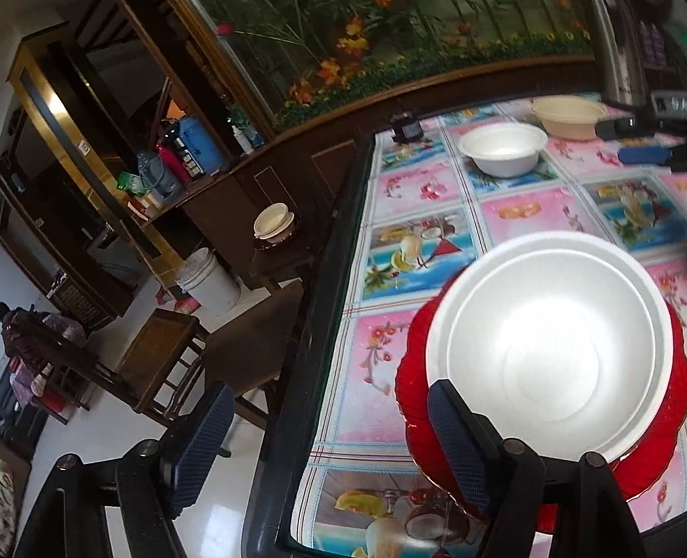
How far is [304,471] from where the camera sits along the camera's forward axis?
20.2 centimetres

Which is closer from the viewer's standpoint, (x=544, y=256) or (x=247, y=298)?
(x=544, y=256)

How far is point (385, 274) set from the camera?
1.090 feet

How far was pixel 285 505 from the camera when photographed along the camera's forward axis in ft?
0.602

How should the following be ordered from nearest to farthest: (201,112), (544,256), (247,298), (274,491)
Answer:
(544,256) < (274,491) < (201,112) < (247,298)

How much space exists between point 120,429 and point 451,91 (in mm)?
2712

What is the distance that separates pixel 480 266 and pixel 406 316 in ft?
0.340

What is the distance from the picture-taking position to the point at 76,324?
231.6 cm

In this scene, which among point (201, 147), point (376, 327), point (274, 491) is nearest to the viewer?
point (274, 491)

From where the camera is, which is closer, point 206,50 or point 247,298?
point 206,50

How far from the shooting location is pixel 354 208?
1.524 ft

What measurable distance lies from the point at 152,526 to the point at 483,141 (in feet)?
1.659

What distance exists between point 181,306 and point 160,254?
439 millimetres

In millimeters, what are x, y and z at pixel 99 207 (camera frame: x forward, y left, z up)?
(1650, 1702, 547)

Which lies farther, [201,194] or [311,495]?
[201,194]

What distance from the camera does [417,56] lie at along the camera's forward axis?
1.076m

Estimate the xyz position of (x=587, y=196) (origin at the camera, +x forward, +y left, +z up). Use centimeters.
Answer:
(27.4, -28.9, 10.3)

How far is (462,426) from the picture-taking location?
0.266 ft

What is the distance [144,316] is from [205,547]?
92.65 inches

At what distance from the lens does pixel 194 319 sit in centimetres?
99.5

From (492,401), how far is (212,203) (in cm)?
158.1

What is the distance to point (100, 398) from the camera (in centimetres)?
190.6

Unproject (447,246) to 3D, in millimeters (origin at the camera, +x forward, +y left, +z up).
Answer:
(323, -112, 36)
